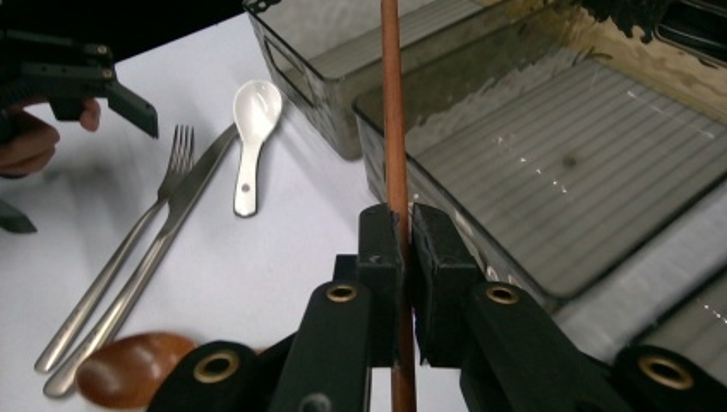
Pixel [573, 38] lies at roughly 30.1 cm from the camera.
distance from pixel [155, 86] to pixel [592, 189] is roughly 42.0 cm
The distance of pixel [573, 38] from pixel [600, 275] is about 24.3 cm.
